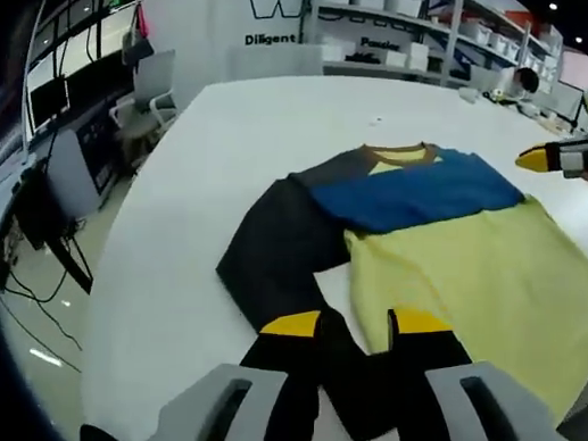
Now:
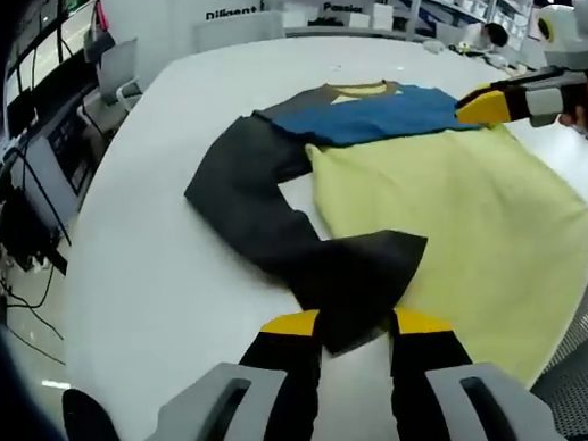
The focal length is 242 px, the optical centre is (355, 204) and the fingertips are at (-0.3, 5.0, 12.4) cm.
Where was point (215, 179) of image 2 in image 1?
[248, 258]
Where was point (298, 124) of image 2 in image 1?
[337, 201]
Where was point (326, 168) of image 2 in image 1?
[365, 261]
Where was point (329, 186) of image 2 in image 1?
[366, 284]
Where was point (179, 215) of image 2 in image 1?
[207, 289]
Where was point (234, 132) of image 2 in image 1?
[270, 200]
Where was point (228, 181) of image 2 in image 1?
[262, 263]
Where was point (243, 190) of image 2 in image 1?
[279, 279]
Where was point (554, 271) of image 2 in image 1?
[565, 361]
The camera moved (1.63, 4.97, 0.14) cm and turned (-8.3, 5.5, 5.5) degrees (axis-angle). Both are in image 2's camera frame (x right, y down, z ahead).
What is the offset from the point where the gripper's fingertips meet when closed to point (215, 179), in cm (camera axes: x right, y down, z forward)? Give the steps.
Match in image 1: (248, 258)
Lens distortion: too large to triangulate
Depth by eye ≈ 17.4 cm
Right of the camera ≈ -11.5 cm
Down from the camera ≈ -2.1 cm
From the fingertips = (right, down, depth) - fingertips = (-11.5, -2.1, 17.4) - (-0.3, 5.0, 12.4) = (-11.2, -7.1, 5.0) cm
Between the fingers? no
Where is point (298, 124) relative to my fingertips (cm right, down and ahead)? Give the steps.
Match in image 1: (337, 201)
Lens distortion: too large to triangulate
Depth by eye ≈ 25.8 cm
Right of the camera ≈ -6.5 cm
Down from the camera ≈ -9.1 cm
From the fingertips = (right, down, depth) - fingertips = (-6.5, -9.1, 25.8) - (-0.3, 5.0, 12.4) = (-6.2, -14.1, 13.4) cm
Between the fingers? no
